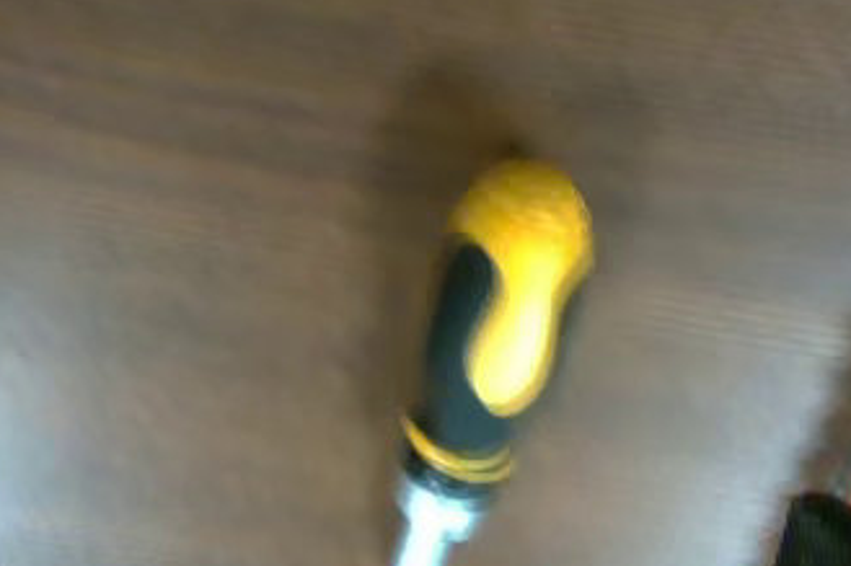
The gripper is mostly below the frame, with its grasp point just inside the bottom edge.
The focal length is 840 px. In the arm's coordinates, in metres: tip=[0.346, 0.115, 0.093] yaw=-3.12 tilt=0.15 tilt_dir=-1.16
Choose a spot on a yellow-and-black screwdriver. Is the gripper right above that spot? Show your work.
Yellow-and-black screwdriver: at (521, 228)
Going straight down, the gripper lands at: (411, 251)
Gap right in the image ≈ 0.022 m
Gap up in the image ≈ 0.015 m
Image right, in the arm's axes = (cos(yaw), sin(yaw)) = (cos(-3.12), sin(-3.12)) = (-1.000, -0.022)
Image up, in the arm's axes = (-sin(yaw), cos(yaw)) = (0.022, -1.000)
Move = gap right × image right + gap up × image up = 0.022 × (-1.000, -0.022) + 0.015 × (0.022, -1.000) = (-0.022, -0.015) m
Goal = tip + move = (0.346, 0.115) + (-0.022, -0.015) = (0.324, 0.100) m
Length of the move = √((-0.022)² + (-0.015)²) = 0.027 m
Lined up (within 0.02 m)? 0.027 ≥ 0.02, so no
